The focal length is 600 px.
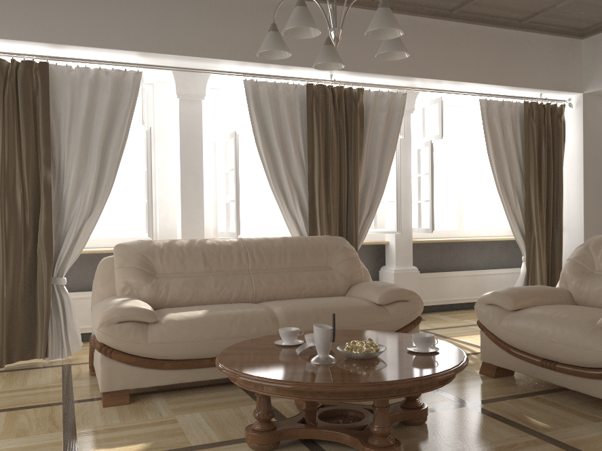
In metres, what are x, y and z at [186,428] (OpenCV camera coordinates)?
(-0.56, 1.00, 2.95)

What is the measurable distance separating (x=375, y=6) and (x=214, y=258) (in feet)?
8.78

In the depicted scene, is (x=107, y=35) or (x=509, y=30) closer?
(x=107, y=35)

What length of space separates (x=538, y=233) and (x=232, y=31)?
355cm

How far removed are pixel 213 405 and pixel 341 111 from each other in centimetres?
294

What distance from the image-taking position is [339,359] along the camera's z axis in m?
2.65

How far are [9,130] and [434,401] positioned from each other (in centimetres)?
340

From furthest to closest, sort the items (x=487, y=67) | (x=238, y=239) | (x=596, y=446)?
(x=487, y=67)
(x=238, y=239)
(x=596, y=446)

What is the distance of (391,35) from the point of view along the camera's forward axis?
2.65 m

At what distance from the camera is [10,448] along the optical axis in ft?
8.97

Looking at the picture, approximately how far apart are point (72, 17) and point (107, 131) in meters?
0.84

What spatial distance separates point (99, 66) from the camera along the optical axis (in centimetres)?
461

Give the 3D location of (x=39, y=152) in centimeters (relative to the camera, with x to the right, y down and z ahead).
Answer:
(-192, -54, 445)

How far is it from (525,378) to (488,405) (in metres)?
0.67

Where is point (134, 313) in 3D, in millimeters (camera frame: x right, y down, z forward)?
(-930, 494, 3385)

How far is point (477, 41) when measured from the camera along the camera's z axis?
5.70m

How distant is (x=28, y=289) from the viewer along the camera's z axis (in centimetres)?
444

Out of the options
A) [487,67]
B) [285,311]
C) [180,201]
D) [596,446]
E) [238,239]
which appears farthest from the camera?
[487,67]

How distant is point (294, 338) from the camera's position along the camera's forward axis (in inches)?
118

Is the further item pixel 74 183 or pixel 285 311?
pixel 74 183

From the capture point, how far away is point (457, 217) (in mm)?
6831

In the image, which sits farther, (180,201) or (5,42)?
(180,201)

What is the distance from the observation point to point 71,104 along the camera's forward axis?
4539 millimetres
